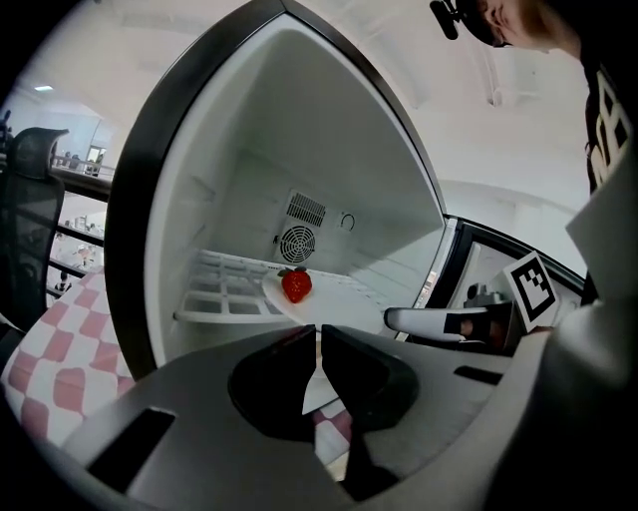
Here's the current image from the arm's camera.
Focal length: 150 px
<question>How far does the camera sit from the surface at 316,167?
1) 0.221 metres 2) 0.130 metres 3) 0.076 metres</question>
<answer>1</answer>
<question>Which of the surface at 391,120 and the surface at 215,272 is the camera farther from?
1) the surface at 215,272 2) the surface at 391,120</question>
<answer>1</answer>
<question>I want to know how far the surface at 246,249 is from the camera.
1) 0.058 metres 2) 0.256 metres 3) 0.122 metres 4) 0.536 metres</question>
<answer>2</answer>
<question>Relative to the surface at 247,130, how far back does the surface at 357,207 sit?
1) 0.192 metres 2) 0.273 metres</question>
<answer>1</answer>
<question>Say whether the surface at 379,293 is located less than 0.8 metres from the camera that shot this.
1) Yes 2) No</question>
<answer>1</answer>
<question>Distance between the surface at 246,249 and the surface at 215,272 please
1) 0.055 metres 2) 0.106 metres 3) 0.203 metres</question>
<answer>2</answer>
